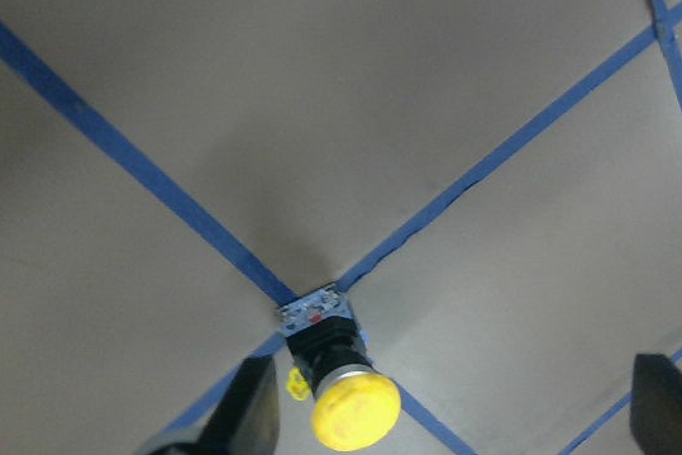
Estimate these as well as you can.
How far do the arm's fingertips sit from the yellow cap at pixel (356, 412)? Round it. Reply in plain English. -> Measured at the fingertips, my distance to the yellow cap at pixel (356, 412) is 0.09 meters.
